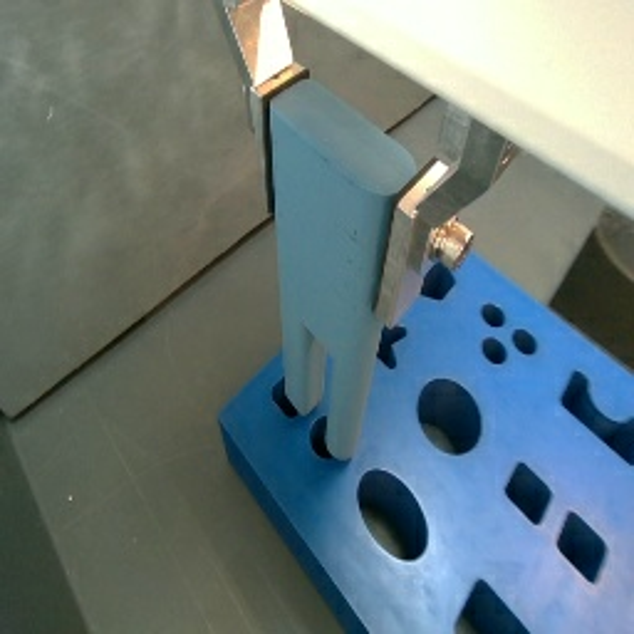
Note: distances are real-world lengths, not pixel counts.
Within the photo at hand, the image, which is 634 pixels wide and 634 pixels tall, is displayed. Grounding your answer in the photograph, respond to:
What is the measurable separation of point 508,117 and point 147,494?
0.284 metres

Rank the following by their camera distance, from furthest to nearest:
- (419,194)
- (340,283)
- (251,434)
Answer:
(251,434)
(340,283)
(419,194)

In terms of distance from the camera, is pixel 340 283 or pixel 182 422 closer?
pixel 340 283

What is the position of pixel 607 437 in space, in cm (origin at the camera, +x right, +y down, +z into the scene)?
(21.1, 6.2, 27.2)

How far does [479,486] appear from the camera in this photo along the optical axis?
0.235 m

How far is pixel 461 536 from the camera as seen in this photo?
0.220 metres

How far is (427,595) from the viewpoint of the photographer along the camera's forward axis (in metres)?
0.205

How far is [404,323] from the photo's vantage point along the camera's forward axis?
29.4cm

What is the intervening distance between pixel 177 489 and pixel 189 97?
0.259 meters

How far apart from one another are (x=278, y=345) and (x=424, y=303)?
124 millimetres

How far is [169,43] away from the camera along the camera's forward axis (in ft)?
1.133

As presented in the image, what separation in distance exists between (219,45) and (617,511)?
1.371ft

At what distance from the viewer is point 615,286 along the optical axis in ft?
1.071

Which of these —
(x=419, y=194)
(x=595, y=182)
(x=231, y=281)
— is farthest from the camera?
(x=231, y=281)

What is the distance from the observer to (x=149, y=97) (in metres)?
0.337

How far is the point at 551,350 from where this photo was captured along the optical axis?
0.286 m

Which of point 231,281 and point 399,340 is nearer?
point 399,340

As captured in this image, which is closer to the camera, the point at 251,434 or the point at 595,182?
the point at 595,182

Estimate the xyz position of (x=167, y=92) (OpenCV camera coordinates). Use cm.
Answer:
(-12.8, -15.3, 34.6)

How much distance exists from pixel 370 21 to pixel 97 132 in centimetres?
30.8

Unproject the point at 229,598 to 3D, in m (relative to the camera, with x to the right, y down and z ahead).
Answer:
(-0.051, 0.133, 0.246)

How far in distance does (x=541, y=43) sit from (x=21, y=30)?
0.361 metres

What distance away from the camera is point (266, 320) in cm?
35.5
